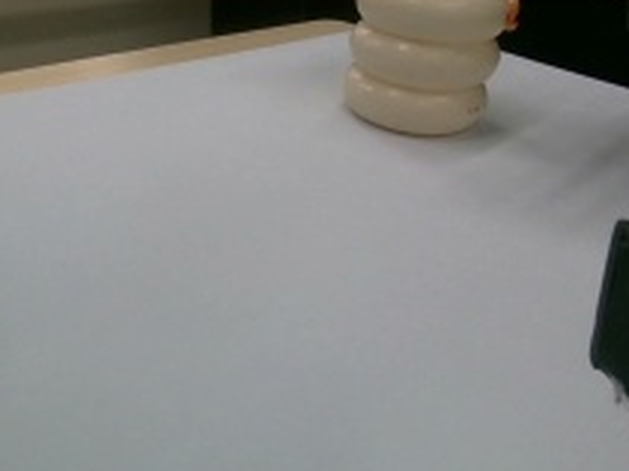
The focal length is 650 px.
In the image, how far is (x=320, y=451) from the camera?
22.0 cm

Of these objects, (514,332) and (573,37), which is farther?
(573,37)

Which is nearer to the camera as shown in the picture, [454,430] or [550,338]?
[454,430]

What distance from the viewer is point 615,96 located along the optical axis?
58.5cm

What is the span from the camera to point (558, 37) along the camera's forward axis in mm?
1130

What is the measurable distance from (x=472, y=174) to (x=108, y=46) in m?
1.541

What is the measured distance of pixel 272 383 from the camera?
0.792 feet

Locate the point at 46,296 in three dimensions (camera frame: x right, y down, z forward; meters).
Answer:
(-0.113, 0.026, 0.262)

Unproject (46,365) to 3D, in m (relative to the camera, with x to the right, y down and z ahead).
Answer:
(-0.099, 0.048, 0.230)

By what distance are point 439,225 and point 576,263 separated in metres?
0.068

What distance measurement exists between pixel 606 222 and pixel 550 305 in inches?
4.05

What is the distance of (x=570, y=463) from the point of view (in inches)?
9.20

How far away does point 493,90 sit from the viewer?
561 mm

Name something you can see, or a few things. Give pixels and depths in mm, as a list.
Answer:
- holder [427, 52]: 424 mm

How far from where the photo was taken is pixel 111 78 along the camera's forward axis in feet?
1.590

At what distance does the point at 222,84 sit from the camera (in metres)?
0.503

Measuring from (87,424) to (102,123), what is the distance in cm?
25.4

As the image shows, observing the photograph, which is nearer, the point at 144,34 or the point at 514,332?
the point at 514,332
